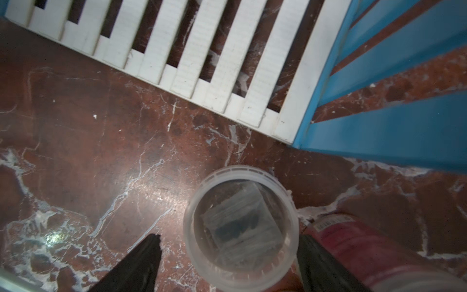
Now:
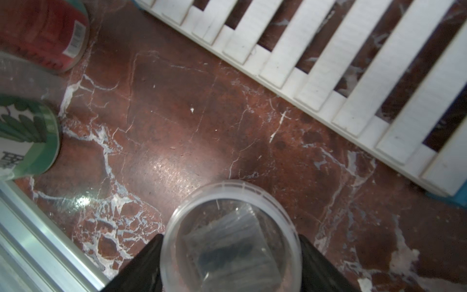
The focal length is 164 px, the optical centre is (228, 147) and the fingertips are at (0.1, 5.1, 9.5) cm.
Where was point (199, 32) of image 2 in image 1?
[77, 45]
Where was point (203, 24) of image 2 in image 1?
[80, 36]
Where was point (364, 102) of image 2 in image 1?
[221, 84]
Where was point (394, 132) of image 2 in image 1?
[246, 103]
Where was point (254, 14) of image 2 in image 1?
[123, 23]
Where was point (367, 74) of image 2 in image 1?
[219, 61]
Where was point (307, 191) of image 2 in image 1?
[205, 165]
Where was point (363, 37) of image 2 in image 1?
[211, 32]
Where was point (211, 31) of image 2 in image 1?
[88, 43]
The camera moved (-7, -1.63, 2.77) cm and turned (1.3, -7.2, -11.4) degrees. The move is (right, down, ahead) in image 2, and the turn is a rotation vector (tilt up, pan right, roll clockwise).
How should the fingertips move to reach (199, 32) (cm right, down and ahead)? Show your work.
Match in image 1: (77, 45)
Lens distortion: small
Corrected for the turn = (77, 45) rotated by (-1.3, 7.2, 11.4) degrees = (132, 36)
Disparity in x = 132 - 199 = -67 px
Pixels from centre = 132 - 228 = -96 px
Depth = (focal length · move right - pixels from centre · move ahead) / disparity = (164 · (-7) - (-96) · 2.77) / (-67) = (-1148 - (-265.92)) / (-67) = -882.08 / (-67) = 13.2 cm
Right of the camera ≈ -2.3 cm
Down from the camera ≈ -8.6 cm
From the fingertips = (right, down, depth) - fingertips = (-2.3, -8.6, 13.2) - (0.1, 5.1, 9.5) = (-2.4, -13.7, 3.7) cm
If I closed now, would that point be between the fingertips? no
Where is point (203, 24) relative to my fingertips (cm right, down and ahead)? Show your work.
Match in image 1: (80, 36)
Lens distortion: small
Corrected for the turn = (80, 36) rotated by (-1.3, 7.2, 11.4) degrees = (137, 28)
Disparity in x = 137 - 203 = -66 px
Pixels from centre = 137 - 228 = -91 px
Depth = (focal length · move right - pixels from centre · move ahead) / disparity = (164 · (-7) - (-91) · 2.77) / (-66) = (-1148 - (-252.07)) / (-66) = -895.93 / (-66) = 13.6 cm
Right of the camera ≈ -2.0 cm
Down from the camera ≈ -9.5 cm
From the fingertips = (right, down, depth) - fingertips = (-2.0, -9.5, 13.6) - (0.1, 5.1, 9.5) = (-2.1, -14.6, 4.1) cm
If I closed now, would that point be between the fingertips? no
